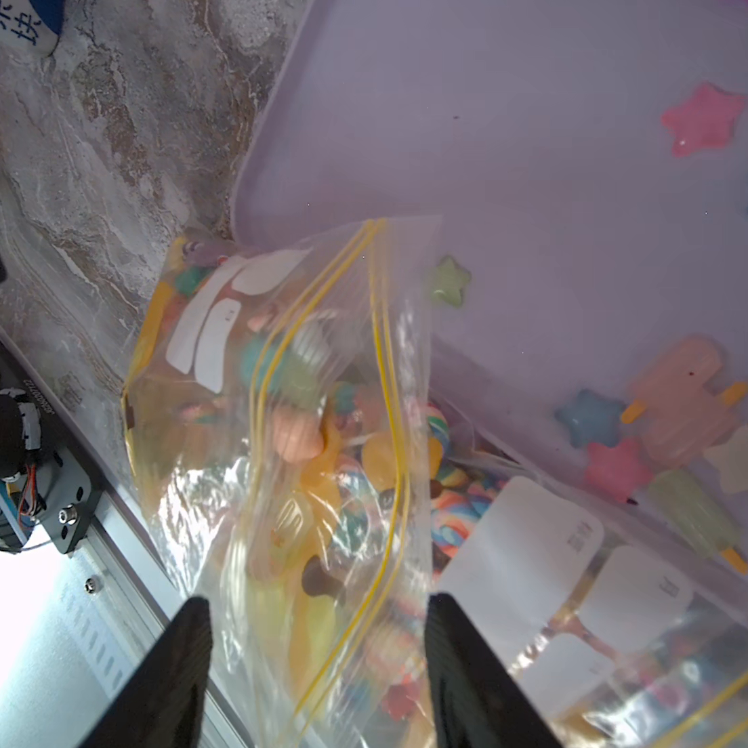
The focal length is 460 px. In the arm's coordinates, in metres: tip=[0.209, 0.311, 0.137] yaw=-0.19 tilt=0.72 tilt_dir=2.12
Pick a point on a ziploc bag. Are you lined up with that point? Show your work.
Ziploc bag: pixel (671, 673)
Where the gripper would land if it went straight down: (455, 500)
Gap right in the image ~ 0.068 m
Gap up in the image ~ -0.026 m
Image right, in the arm's axes = (cos(yaw), sin(yaw)) = (cos(-0.19), sin(-0.19)) = (0.982, -0.189)
Image up, in the arm's axes = (-sin(yaw), cos(yaw)) = (0.189, 0.982)
Move = gap right * image right + gap up * image up = 0.068 * (0.982, -0.189) + (-0.026) * (0.189, 0.982) = (0.062, -0.038) m
New position = tip + move = (0.209, 0.311) + (0.062, -0.038) = (0.271, 0.273) m
Length of the move = sqrt(0.062**2 + (-0.038)**2) = 0.073 m
Lined up (within 0.02 m)? 0.073 >= 0.02, so no
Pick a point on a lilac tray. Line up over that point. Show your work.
Lilac tray: pixel (476, 89)
Where the gripper would land if it went straight down: (455, 500)
Gap right in the image ~ 0.011 m
Gap up in the image ~ 0.165 m
Image right, in the arm's axes = (cos(yaw), sin(yaw)) = (cos(-0.19), sin(-0.19)) = (0.982, -0.189)
Image up, in the arm's axes = (-sin(yaw), cos(yaw)) = (0.189, 0.982)
Move = gap right * image right + gap up * image up = 0.011 * (0.982, -0.189) + 0.165 * (0.189, 0.982) = (0.042, 0.160) m
New position = tip + move = (0.209, 0.311) + (0.042, 0.160) = (0.251, 0.471) m
Length of the move = sqrt(0.042**2 + 0.160**2) = 0.165 m
Lined up before the move (within 0.02 m)? 0.165 >= 0.02, so no
